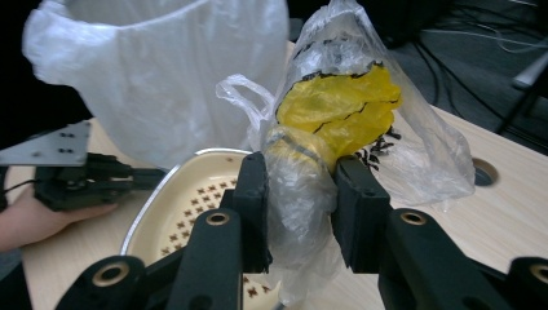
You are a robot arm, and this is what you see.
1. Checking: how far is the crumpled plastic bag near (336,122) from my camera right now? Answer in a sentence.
Along the camera's viewing axis, the crumpled plastic bag near (336,122) is 0.091 metres out.
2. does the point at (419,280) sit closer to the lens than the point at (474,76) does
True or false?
true
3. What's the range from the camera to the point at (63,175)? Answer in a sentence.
The estimated depth of the point at (63,175) from the camera is 0.298 metres.
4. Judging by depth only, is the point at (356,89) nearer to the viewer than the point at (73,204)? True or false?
true
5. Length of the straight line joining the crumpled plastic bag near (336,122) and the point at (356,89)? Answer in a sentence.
The Euclidean distance from the crumpled plastic bag near (336,122) to the point at (356,89) measures 0.012 metres.
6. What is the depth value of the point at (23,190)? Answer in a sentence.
The camera is separated from the point at (23,190) by 0.332 metres.
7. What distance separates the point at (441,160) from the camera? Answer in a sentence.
The depth of the point at (441,160) is 0.098 metres.
